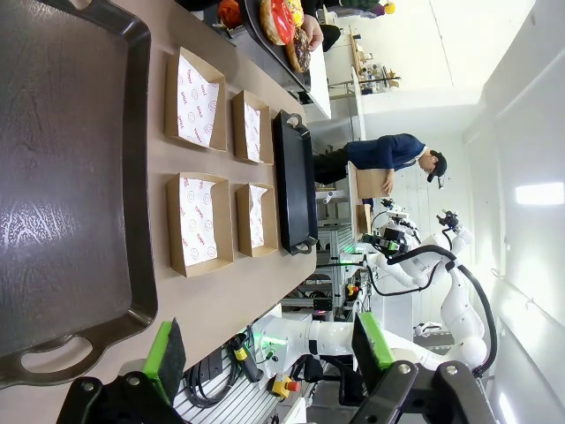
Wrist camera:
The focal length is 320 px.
Question: Compute the depth of the surface at (x=34, y=315) in camera coordinates.
Answer: 0.23 meters

Question: Ranking the surface at (x=106, y=93) and the surface at (x=529, y=377) by distance from the camera, which comes out farther?
Answer: the surface at (x=529, y=377)

Question: Of the surface at (x=326, y=196) and the surface at (x=449, y=39), is the latter farther from the camera? True or false?
Answer: true

Question: In the actual world, the surface at (x=106, y=93) is how far from the surface at (x=381, y=12)?
Answer: 4.64 meters

Question: Find the depth of the surface at (x=426, y=56).
Answer: 3.79 meters

Question: Need depth of the surface at (x=381, y=12) from the camera.
Answer: 3.68 meters

